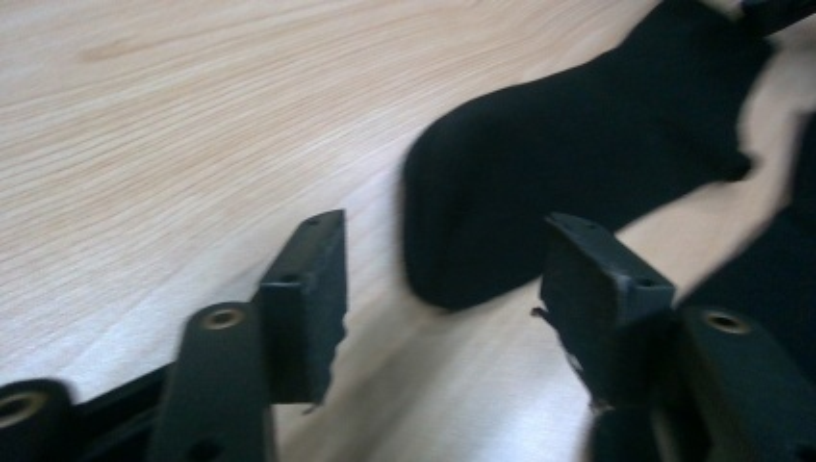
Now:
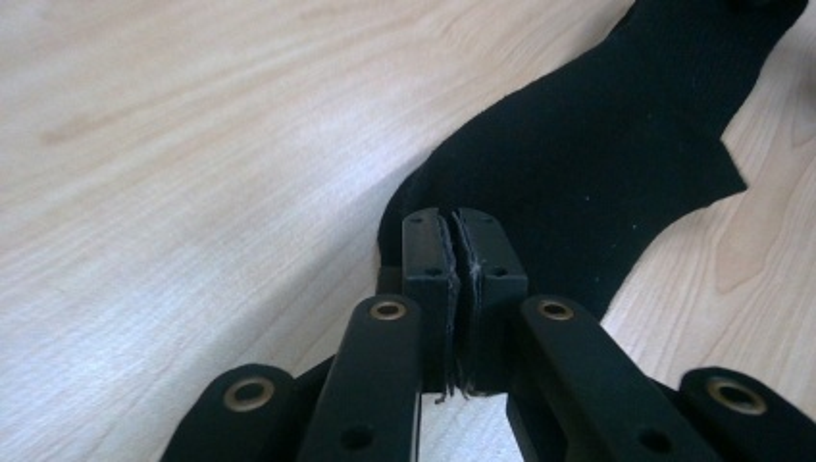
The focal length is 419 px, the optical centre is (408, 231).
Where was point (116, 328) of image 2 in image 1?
[130, 229]
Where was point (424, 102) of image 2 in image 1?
[454, 60]
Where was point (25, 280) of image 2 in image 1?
[48, 176]
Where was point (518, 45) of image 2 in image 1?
[551, 19]
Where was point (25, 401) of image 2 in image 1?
[33, 286]
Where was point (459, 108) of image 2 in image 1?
[489, 68]
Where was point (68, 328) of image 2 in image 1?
[82, 224]
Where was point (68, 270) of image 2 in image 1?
[89, 172]
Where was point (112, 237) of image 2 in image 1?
[136, 147]
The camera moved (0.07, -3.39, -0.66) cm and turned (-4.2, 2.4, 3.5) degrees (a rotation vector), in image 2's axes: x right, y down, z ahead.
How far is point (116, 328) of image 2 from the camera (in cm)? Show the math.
Match in image 1: (130, 229)
Lens distortion: small
Without the rotation = (130, 229) rotated by (4.2, -2.4, -3.5) degrees = (103, 216)
Shift in y = 216 - 328 = -112 px
Pixels from centre = 216 - 231 = -15 px
Depth = (focal length × move down - pixels from centre × move ahead) / shift = (419 × (-3.39) - (-15) × (-0.66)) / (-112) = (-1420.41 - 9.9) / (-112) = -1430.31 / (-112) = 12.8 cm
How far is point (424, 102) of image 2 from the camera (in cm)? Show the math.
Match in image 1: (454, 60)
Lens distortion: small
Without the rotation = (454, 60) rotated by (4.2, -2.4, -3.5) degrees = (426, 22)
Shift in y = 22 - 102 = -80 px
Pixels from centre = 22 - 231 = -209 px
Depth = (focal length × move down - pixels from centre × move ahead) / shift = (419 × (-3.39) - (-209) × (-0.66)) / (-80) = (-1420.41 - 137.94) / (-80) = -1558.35 / (-80) = 19.5 cm
